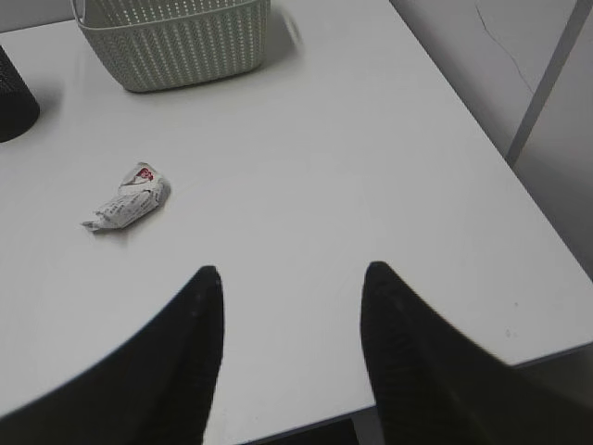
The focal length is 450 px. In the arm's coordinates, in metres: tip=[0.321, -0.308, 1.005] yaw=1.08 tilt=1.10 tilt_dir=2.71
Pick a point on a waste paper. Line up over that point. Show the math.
Waste paper: pixel (125, 199)
Spot straight below the gripper: below the image
Offset right in the image ≈ -0.156 m
Offset up in the image ≈ 0.189 m
Image right, in the arm's axes = (cos(yaw), sin(yaw)) = (cos(1.08), sin(1.08)) = (0.471, 0.882)
Image up, in the arm's axes = (-sin(yaw), cos(yaw)) = (-0.882, 0.471)
Move = offset right × image right + offset up × image up = -0.156 × (0.471, 0.882) + 0.189 × (-0.882, 0.471) = (-0.240, -0.049) m
Goal = tip + move = (0.321, -0.308) + (-0.240, -0.049) = (0.081, -0.357) m
Distance to move = √((-0.240)² + (-0.049)²) = 0.245 m
Lined up before moving (within 0.02 m)? 0.245 ≥ 0.02, so no
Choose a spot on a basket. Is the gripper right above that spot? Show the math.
Basket: pixel (176, 42)
Spot straight below the gripper: below the image
Offset right in the image ≈ -0.124 m
Offset up in the image ≈ 0.352 m
Image right, in the arm's axes = (cos(yaw), sin(yaw)) = (cos(1.08), sin(1.08)) = (0.471, 0.882)
Image up, in the arm's axes = (-sin(yaw), cos(yaw)) = (-0.882, 0.471)
Move = offset right × image right + offset up × image up = -0.124 × (0.471, 0.882) + 0.352 × (-0.882, 0.471) = (-0.369, 0.056) m
Goal = tip + move = (0.321, -0.308) + (-0.369, 0.056) = (-0.048, -0.252) m
Distance to move = √((-0.369)² + 0.056²) = 0.373 m
Lined up (within 0.02 m)? 0.373 ≥ 0.02, so no
